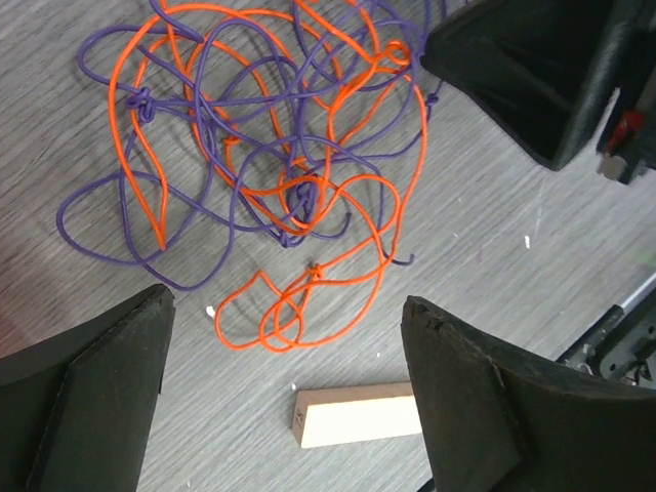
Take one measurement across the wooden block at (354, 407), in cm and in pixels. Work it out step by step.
Real size ≈ 2.8 cm
Opposite edges: (353, 387), (357, 441)
Size in pixels = sqrt((357 - 353)^2 + (441 - 387)^2) = 54 px
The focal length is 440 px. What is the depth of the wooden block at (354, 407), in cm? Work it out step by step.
Distance = focal length * real size / size in pixels = 440 * 2.8 / 54 = 22.8 cm
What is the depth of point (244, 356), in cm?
21.1
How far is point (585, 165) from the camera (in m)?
0.26
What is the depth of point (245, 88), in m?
0.18
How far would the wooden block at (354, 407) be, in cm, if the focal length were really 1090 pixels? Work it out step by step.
Distance = focal length * real size / size in pixels = 1090 * 2.8 / 54 = 56.5 cm
